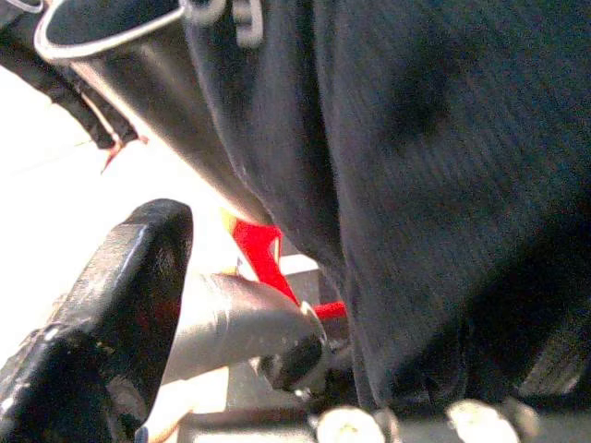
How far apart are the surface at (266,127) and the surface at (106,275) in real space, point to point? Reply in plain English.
The real-world distance between the surface at (266,127) and the surface at (106,275) is approximately 0.04 meters.
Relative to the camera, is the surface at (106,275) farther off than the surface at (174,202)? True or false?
False.
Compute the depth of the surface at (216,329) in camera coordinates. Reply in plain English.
The camera sees the surface at (216,329) at a depth of 0.38 meters.
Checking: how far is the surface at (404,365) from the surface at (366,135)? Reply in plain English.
The surface at (366,135) lies at a distance from the surface at (404,365) of about 0.05 meters.
